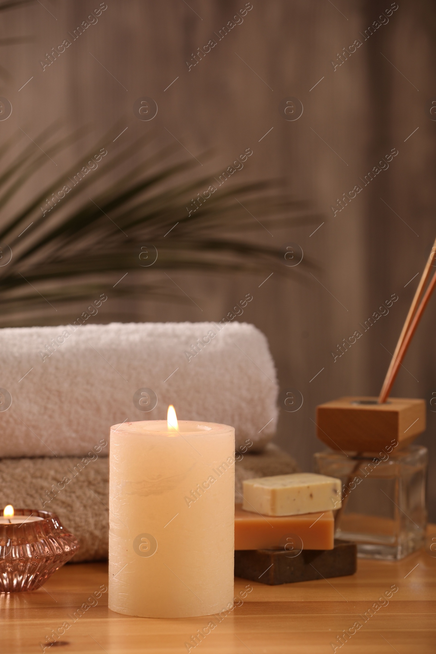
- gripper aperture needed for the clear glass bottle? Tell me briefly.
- Around 2.6 inches, I'd say.
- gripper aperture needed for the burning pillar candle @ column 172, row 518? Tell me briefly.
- About 2.6 inches, judging by the image.
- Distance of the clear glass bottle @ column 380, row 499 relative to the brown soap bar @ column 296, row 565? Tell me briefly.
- 3.7 inches or so.
